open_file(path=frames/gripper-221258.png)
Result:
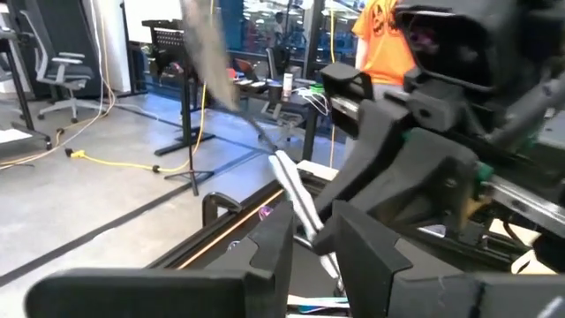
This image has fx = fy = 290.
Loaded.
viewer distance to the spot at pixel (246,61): 7.9 ft.
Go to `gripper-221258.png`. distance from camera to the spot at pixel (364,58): 4.4 ft.
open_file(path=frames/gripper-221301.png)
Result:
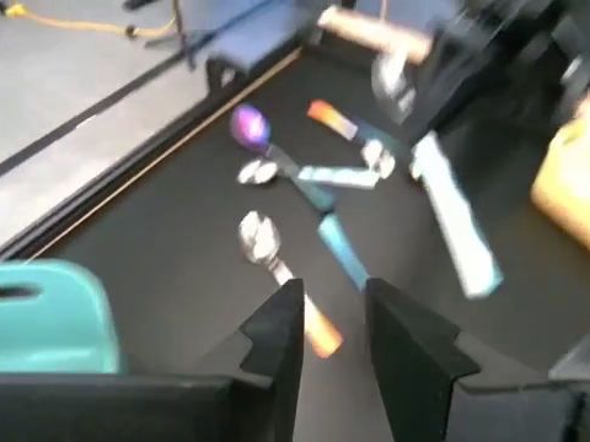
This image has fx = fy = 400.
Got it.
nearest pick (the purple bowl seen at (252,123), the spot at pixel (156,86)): The purple bowl seen at (252,123).
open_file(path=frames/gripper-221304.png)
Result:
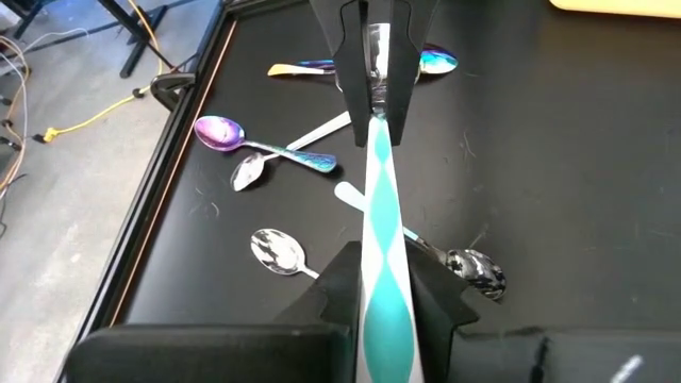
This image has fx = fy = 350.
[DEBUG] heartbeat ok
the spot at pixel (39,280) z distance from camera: 5.5 ft.
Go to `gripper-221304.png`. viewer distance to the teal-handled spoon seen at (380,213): 0.3 ft.
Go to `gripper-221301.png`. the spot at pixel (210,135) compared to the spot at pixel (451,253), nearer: The spot at pixel (451,253).
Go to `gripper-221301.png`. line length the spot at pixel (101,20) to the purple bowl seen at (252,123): 7.7 ft.
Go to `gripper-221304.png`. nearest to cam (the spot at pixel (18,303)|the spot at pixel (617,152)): The spot at pixel (617,152).
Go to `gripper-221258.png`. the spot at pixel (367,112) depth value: 0.5 ft.
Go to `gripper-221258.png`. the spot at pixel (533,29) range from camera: 0.3 ft.
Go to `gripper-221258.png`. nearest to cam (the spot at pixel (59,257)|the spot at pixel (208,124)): The spot at pixel (59,257).
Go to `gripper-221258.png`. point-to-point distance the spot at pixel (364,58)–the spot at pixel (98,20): 13.2 ft.
